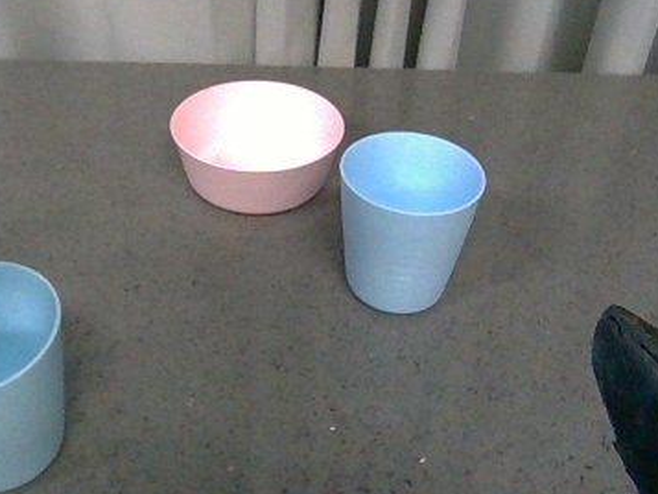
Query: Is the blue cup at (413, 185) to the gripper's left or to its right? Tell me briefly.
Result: Going by the photo, right.
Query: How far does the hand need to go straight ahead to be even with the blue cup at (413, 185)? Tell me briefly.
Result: 11.6 inches from the fingertips.
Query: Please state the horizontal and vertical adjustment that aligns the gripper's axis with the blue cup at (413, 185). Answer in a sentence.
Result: Move the gripper 4.0 inches to the right and 6.2 inches down.
